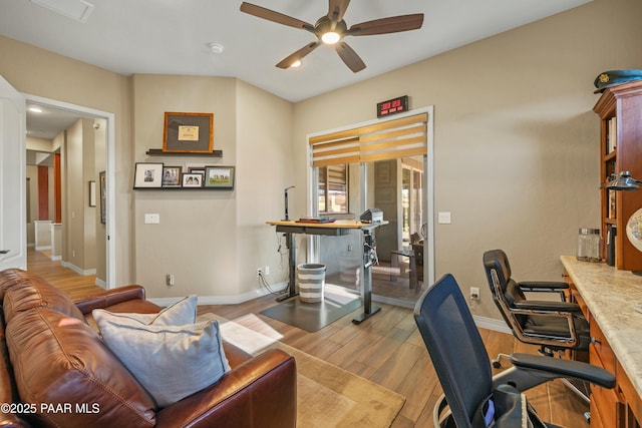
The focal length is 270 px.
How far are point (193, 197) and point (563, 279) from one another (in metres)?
3.94

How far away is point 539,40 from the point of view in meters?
2.45

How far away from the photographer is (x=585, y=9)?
7.42 feet

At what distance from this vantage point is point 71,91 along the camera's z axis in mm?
2992

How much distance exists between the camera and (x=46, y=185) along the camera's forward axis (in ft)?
27.0

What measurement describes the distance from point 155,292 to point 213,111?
2375 mm

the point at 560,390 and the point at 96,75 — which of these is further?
the point at 96,75

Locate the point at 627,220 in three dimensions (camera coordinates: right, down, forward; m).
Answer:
(1.94, 0.04, 1.73)

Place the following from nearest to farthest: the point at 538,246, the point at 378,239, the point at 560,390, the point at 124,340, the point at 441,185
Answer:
the point at 124,340, the point at 560,390, the point at 538,246, the point at 441,185, the point at 378,239

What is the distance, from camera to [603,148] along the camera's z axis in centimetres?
215

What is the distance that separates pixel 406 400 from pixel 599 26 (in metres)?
3.25

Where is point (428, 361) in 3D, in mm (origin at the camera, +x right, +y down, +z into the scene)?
(880, 1203, 2229)

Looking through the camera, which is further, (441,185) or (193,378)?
(441,185)

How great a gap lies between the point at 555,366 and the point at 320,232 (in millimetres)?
2214

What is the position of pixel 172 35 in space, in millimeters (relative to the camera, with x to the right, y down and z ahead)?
(-1432, -1717, 2627)

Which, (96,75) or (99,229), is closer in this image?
(96,75)

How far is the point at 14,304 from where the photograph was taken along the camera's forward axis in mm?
1164

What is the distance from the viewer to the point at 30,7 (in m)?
2.24

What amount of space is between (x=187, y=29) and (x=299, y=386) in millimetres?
3178

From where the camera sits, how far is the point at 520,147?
2.54 m

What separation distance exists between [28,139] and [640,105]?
31.5 ft

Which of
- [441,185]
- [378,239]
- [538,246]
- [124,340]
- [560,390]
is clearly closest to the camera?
[124,340]

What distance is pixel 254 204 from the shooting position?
3758mm
